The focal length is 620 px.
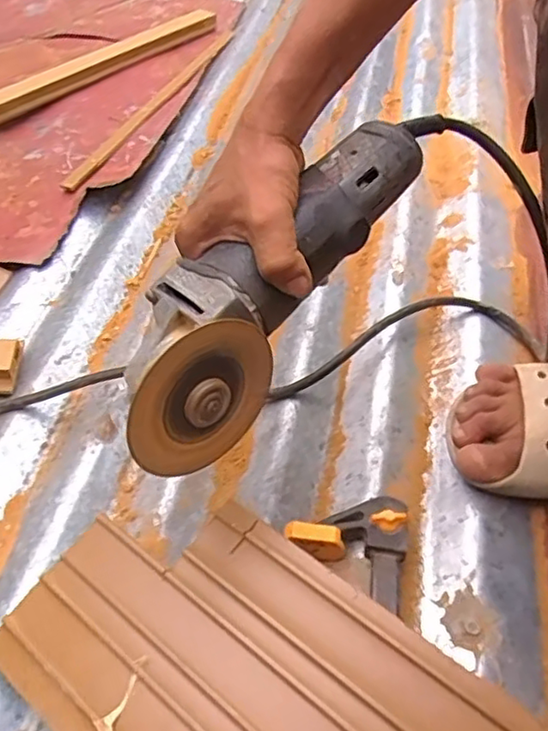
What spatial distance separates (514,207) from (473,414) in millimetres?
330

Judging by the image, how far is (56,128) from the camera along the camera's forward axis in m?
0.805

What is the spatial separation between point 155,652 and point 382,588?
5.98 inches

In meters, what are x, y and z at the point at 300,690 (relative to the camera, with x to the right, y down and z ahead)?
(0.014, 0.182, 0.364)

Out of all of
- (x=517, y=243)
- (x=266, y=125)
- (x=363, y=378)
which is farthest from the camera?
(x=517, y=243)

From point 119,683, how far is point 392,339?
36.4 centimetres

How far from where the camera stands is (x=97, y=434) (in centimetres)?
51.8

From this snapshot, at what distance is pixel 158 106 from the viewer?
2.748ft

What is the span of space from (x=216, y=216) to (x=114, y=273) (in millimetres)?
302

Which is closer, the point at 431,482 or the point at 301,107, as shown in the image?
the point at 301,107

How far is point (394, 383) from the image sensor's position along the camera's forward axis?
55.4cm

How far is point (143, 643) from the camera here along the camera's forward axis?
380mm

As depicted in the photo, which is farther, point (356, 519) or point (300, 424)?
point (300, 424)

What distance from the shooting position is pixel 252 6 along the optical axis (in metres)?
1.083

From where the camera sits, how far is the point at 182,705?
361 mm

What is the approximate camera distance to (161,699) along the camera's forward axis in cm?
36.3

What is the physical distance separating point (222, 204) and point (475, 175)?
0.483 m

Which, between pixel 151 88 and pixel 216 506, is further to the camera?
pixel 151 88

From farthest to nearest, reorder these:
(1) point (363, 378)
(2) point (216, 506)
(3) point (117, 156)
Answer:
1. (3) point (117, 156)
2. (1) point (363, 378)
3. (2) point (216, 506)

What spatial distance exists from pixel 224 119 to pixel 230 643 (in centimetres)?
70.2

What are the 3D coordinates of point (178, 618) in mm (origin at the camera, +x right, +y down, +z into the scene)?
(-60, 154, 388)

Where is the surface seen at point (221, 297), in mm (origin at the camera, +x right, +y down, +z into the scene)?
(-32, -41, 360)

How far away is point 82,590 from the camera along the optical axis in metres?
0.399
